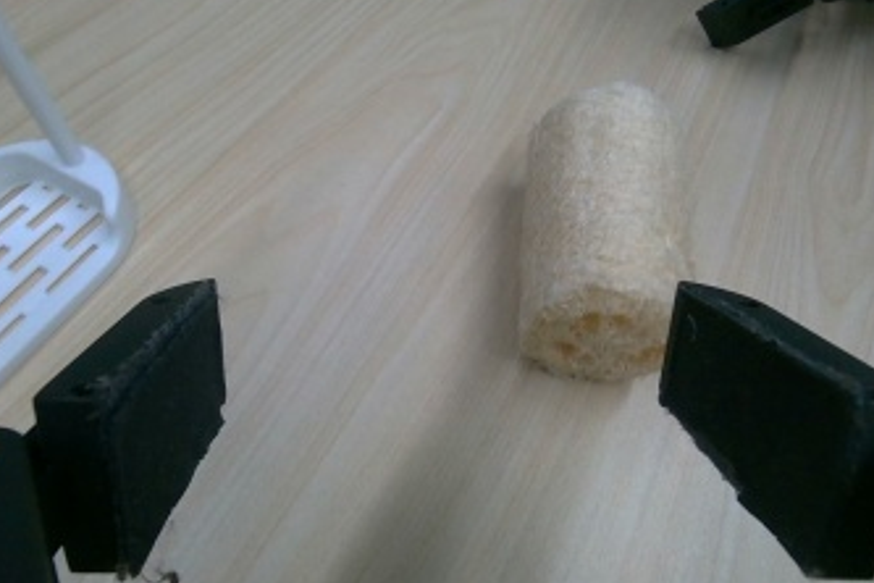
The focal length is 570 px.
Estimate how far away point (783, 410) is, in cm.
7.1
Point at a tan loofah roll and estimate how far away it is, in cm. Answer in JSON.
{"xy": [604, 263], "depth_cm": 14.3}
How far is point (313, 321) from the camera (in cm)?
18.6
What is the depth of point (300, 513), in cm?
15.3
